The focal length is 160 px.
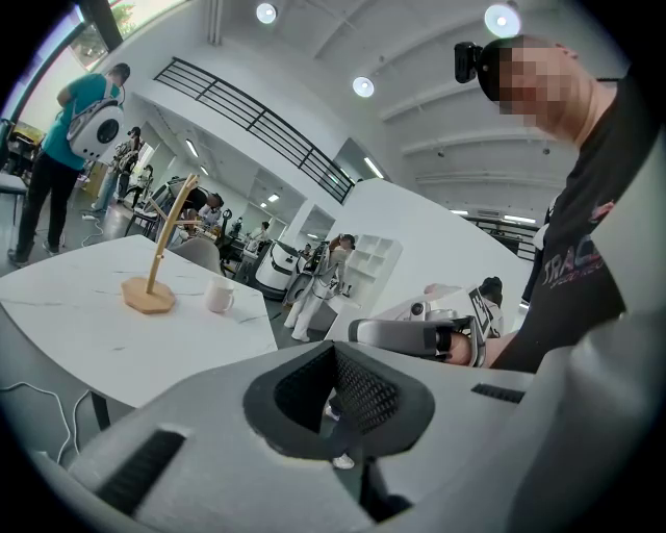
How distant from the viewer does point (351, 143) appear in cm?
405.6

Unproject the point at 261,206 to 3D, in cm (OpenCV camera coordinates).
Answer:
(-236.6, -190.7, 484.7)

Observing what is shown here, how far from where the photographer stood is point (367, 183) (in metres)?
3.746

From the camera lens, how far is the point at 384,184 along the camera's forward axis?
129.68 inches

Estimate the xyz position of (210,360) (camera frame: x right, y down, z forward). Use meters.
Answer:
(-0.266, 0.214, 0.260)

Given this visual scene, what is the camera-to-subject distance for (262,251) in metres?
2.947

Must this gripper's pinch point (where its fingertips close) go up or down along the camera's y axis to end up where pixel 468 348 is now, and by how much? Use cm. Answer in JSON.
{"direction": "down", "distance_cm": 3.6}

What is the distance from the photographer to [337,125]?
353.3cm

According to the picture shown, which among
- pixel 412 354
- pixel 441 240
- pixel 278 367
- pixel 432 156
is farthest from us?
pixel 432 156

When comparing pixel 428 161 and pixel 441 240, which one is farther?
pixel 428 161

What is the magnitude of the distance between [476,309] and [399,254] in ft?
7.715

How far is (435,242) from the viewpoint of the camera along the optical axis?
1990mm

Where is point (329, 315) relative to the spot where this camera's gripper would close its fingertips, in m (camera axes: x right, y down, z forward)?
(-0.055, 0.780, 2.302)

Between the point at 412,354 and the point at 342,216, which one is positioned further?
the point at 342,216

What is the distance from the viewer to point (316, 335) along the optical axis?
223.2cm

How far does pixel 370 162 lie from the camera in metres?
4.450

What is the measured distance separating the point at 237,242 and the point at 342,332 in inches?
106.86

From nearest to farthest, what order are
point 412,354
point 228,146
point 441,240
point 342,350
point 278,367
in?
1. point 278,367
2. point 342,350
3. point 412,354
4. point 441,240
5. point 228,146

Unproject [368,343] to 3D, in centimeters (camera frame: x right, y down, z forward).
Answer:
(3.0, 6.6, 12.0)

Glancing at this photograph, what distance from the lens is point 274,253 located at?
283.2 centimetres

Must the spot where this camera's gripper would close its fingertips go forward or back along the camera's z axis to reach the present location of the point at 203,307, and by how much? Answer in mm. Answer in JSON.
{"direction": "forward", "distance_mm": 296}

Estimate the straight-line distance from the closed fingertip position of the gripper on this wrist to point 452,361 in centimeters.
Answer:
12.9

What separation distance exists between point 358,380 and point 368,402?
1.3 cm

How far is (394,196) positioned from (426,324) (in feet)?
10.989

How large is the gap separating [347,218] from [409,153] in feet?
11.094

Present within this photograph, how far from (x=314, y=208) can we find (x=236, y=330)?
4.027 metres
